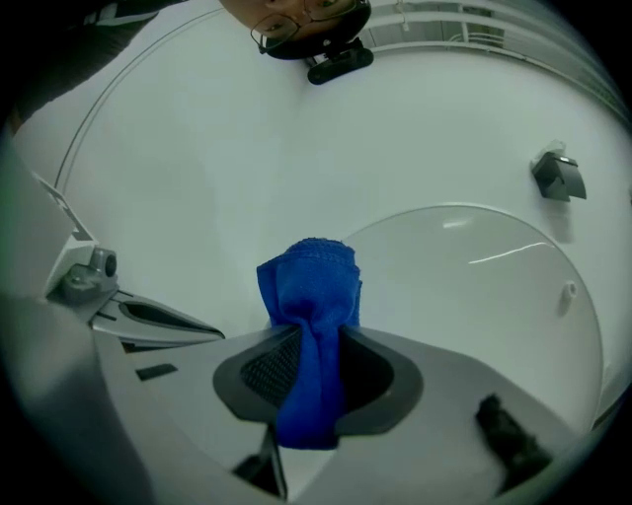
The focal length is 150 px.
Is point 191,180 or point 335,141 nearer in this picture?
point 191,180

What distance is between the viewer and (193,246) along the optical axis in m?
0.395

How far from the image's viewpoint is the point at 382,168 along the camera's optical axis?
42.0 centimetres

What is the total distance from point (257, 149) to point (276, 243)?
0.520 m

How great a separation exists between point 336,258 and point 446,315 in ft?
1.210

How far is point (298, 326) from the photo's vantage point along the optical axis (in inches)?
3.80

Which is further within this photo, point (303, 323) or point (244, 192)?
point (244, 192)

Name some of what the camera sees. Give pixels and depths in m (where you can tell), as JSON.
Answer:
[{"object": "lid", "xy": [473, 286]}, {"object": "cloth", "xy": [311, 326], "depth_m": 0.095}]

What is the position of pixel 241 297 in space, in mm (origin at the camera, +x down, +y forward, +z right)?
(178, 533, -299)

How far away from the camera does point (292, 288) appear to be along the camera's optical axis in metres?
0.102

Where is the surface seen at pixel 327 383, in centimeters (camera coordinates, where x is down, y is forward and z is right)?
(9.9, 9.1, 0.7)

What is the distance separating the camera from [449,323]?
0.266 m

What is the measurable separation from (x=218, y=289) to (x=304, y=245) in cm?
50.2

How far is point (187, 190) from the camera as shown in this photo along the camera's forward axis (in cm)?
38.4

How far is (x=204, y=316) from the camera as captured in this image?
1.307 feet

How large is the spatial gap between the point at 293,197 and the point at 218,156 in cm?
35.8

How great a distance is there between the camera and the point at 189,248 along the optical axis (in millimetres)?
384

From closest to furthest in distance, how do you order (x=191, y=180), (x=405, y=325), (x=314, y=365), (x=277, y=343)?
(x=277, y=343) < (x=314, y=365) < (x=405, y=325) < (x=191, y=180)
